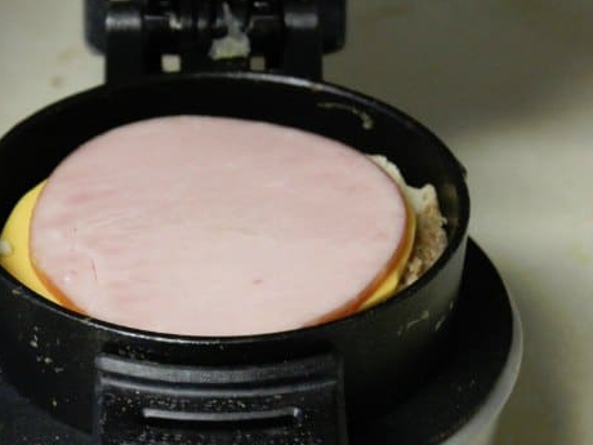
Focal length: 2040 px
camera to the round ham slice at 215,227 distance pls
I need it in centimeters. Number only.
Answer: 47.4
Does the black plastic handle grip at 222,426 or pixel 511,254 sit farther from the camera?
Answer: pixel 511,254
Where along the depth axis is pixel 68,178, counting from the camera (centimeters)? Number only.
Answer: 49.4
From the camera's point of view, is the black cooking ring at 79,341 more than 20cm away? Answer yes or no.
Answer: Yes.
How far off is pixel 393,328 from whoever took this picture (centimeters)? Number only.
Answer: 44.0
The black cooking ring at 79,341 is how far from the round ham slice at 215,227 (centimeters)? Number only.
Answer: 5.5
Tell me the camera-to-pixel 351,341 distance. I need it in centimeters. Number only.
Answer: 43.4
